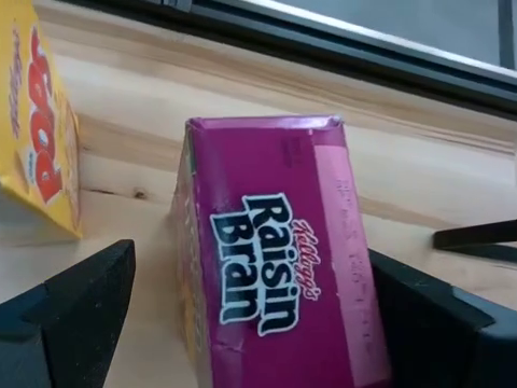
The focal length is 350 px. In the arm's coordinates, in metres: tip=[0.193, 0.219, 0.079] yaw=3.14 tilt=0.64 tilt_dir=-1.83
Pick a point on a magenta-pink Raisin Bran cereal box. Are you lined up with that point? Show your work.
Magenta-pink Raisin Bran cereal box: pixel (280, 248)
Going straight down, the gripper lands at: (240, 258)
Gap right in the image ≈ -0.001 m
Gap up in the image ≈ -0.001 m
Image right, in the arm's axes = (cos(yaw), sin(yaw)) = (cos(3.14), sin(3.14)) = (-1.000, 0.002)
Image up, in the arm's axes = (-sin(yaw), cos(yaw)) = (-0.002, -1.000)
Move = gap right × image right + gap up × image up = -0.001 × (-1.000, 0.002) + (-0.001) × (-0.002, -1.000) = (0.001, 0.001) m
New position = tip + move = (0.193, 0.219) + (0.001, 0.001) = (0.194, 0.220) m
Length of the move = √(0.001² + 0.001²) = 0.001 m
Lined up (within 0.02 m)? 0.001 < 0.02, so yes
